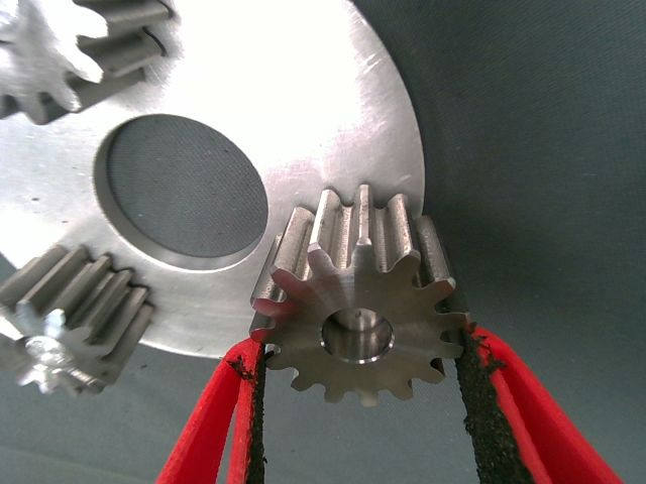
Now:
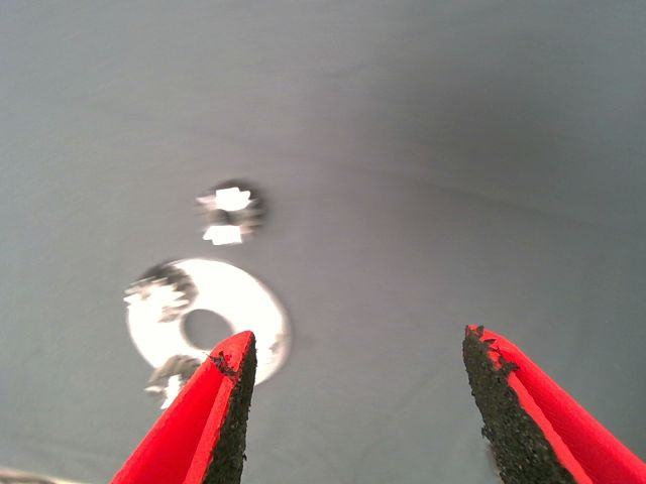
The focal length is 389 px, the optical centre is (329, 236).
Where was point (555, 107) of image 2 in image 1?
out of view
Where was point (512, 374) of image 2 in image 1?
on the gripper
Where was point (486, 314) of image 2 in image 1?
out of view
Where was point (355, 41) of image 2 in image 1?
out of view
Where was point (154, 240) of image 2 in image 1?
out of view
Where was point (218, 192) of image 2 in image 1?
out of view
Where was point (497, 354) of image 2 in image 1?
on the gripper
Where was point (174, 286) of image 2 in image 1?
out of view
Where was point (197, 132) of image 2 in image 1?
out of view
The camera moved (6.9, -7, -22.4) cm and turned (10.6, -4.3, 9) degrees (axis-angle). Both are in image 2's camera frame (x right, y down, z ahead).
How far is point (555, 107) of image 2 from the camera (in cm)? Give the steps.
Same point in image 1: out of view, so can't triangulate
Depth: about 25.3 cm
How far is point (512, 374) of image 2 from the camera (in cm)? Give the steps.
Same point in image 1: it moves with the camera, so can't triangulate
Depth: about 7.5 cm
